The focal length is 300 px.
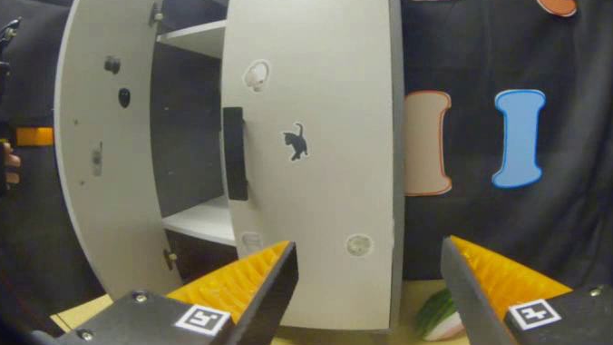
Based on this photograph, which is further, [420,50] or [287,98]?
[420,50]

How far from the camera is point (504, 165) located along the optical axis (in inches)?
26.89

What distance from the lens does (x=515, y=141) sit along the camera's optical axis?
656 millimetres

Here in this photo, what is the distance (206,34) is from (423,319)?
2.899ft

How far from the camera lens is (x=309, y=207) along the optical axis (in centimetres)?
46.9

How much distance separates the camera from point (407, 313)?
703 mm

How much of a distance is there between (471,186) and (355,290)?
48.6 cm

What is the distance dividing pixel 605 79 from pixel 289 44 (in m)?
0.916

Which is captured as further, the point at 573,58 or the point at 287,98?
the point at 573,58

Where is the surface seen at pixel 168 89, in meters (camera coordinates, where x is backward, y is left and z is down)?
(-0.617, 0.338, -0.202)

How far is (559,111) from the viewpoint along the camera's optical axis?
1.925 ft

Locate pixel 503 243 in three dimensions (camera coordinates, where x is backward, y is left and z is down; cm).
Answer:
(-73.6, -58.6, 28.2)

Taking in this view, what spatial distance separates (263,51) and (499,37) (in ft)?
2.161

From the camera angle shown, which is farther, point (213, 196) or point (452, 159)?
point (213, 196)

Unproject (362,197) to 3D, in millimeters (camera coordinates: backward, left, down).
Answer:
(-438, -83, 44)

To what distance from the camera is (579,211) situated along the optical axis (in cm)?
62.4

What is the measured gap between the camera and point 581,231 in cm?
63.6

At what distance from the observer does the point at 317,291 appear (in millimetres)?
514

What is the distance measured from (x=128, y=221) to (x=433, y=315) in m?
0.692

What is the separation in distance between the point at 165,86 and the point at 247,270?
2.047ft

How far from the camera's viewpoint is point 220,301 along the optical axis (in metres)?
0.102
